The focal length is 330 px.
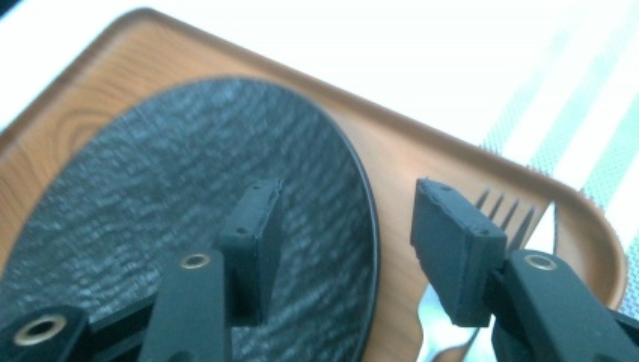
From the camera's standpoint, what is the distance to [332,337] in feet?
0.46

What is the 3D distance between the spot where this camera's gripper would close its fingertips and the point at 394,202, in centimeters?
5.4

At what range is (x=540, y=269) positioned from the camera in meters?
0.06

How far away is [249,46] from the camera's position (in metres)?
0.24

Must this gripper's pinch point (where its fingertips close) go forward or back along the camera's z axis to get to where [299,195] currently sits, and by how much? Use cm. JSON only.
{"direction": "forward", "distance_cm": 5.8}

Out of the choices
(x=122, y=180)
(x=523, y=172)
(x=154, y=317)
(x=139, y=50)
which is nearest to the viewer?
(x=154, y=317)

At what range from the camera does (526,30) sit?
18.0cm

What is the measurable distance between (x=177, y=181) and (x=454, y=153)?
0.16m

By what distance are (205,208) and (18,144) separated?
7.81 inches

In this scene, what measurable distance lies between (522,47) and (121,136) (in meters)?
0.26

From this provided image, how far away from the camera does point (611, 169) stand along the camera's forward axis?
0.457ft

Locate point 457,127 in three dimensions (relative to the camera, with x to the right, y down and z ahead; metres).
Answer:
(0.071, -0.027, 0.168)

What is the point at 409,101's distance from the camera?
18.3 centimetres

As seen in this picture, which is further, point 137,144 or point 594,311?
point 137,144

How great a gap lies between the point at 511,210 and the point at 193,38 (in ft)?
0.81

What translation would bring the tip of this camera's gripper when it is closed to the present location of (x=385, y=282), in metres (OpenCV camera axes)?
(0.020, 0.039, 0.033)

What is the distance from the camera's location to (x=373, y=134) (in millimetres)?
177

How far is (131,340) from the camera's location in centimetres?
6.3

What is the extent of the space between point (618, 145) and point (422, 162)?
8.2cm

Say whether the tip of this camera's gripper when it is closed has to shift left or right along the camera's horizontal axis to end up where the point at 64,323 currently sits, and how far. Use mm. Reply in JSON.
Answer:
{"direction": "left", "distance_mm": 51}

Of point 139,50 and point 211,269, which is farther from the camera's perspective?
point 139,50

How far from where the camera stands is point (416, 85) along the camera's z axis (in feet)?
0.61

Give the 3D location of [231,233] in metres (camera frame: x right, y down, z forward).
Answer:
(-0.020, 0.012, 0.073)

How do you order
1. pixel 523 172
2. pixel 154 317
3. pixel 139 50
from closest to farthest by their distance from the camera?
pixel 154 317
pixel 523 172
pixel 139 50

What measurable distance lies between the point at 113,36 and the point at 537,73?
1.048ft

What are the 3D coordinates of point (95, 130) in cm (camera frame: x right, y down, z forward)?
(-16.7, -3.8, 24.4)

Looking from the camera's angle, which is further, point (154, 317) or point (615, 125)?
point (615, 125)
